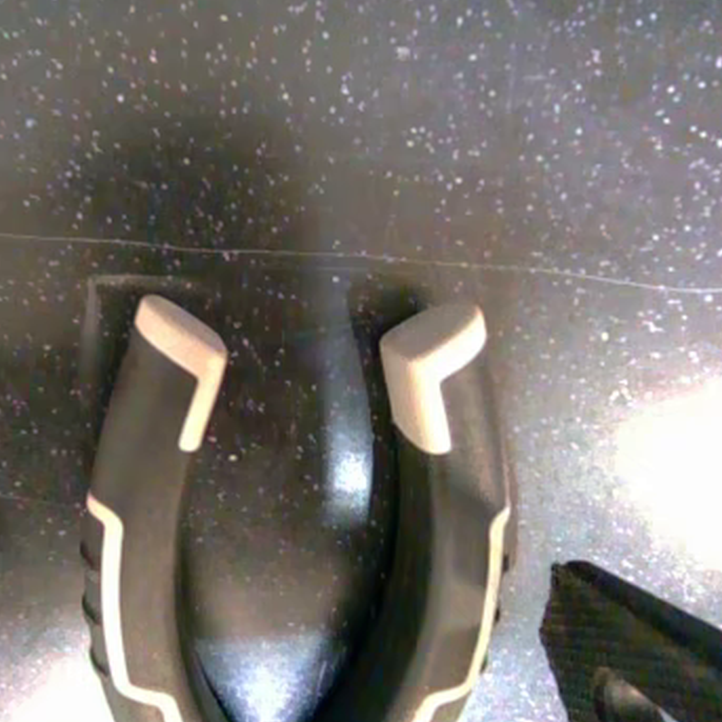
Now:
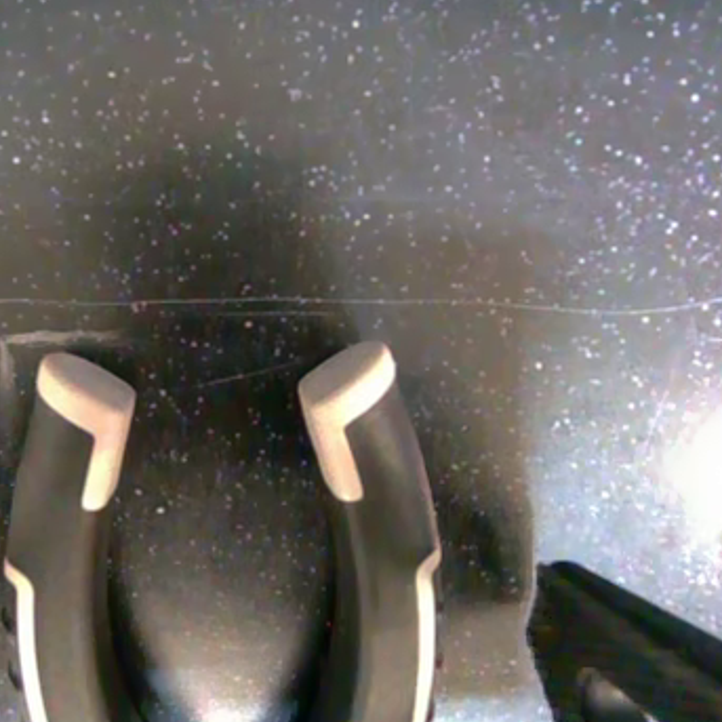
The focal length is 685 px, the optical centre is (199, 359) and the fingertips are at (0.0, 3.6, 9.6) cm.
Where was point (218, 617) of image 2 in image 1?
[278, 564]
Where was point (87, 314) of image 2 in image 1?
[178, 259]
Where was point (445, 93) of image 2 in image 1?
[546, 63]
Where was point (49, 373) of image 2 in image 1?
[151, 313]
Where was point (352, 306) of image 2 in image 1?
[436, 267]
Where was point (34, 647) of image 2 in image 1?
[118, 581]
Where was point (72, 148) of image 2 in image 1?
[177, 90]
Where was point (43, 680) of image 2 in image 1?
[123, 614]
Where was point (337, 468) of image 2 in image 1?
[428, 420]
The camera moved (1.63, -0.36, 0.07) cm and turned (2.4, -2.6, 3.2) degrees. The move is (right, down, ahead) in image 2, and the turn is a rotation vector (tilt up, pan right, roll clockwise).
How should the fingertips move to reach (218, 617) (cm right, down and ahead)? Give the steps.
Match in image 1: (278, 564)
Lens distortion: small
Corrected for the turn = (278, 564) rotated by (-2.4, 2.6, -3.2) degrees = (323, 591)
Disparity in x = 323 − 218 = 105 px
Pixels from centre = 323 − 199 = 124 px
Depth = (focal length × move right − pixels from centre × move ahead) ÷ disparity = (685 × 1.63 − 124 × 0.07) ÷ 105 = (1116.55 − 8.68) ÷ 105 = 1107.87 ÷ 105 = 10.6 cm
Right of the camera = (x − centre x) × depth ÷ focal length = (218 − 199) × 10.6 ÷ 685 = 0.3 cm
Down from the camera = (y − centre y) × depth ÷ focal length = (617 − 359) × 10.6 ÷ 685 = 4.0 cm
Offset = (right, down, depth) − fingertips = (0.3, 4.0, 10.6) − (0.0, 3.6, 9.6) = (0.3, 0.4, 1.0) cm
Is that point where the fingertips would close? maybe
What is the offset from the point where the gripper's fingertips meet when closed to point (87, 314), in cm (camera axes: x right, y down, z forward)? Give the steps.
Match in image 1: (178, 259)
Lens distortion: small
Corrected for the turn = (178, 259) rotated by (-2.4, 2.6, -3.2) degrees = (204, 289)
Disparity in x = 204 − 87 = 117 px
Pixels from centre = 204 − 199 = 5 px
Depth = (focal length × move right − pixels from centre × move ahead) ÷ disparity = (685 × 1.63 − 5 × 0.07) ÷ 117 = (1116.55 − 0.35) ÷ 117 = 1116.2 ÷ 117 = 9.5 cm
Right of the camera = (x − centre x) × depth ÷ focal length = (87 − 199) × 9.5 ÷ 685 = -1.6 cm
Down from the camera = (y − centre y) × depth ÷ focal length = (314 − 359) × 9.5 ÷ 685 = -0.6 cm
Offset = (right, down, depth) − fingertips = (-1.6, -0.6, 9.5) − (0.0, 3.6, 9.6) = (-1.6, -4.2, -0.1) cm
Is that point where the fingertips would close? no
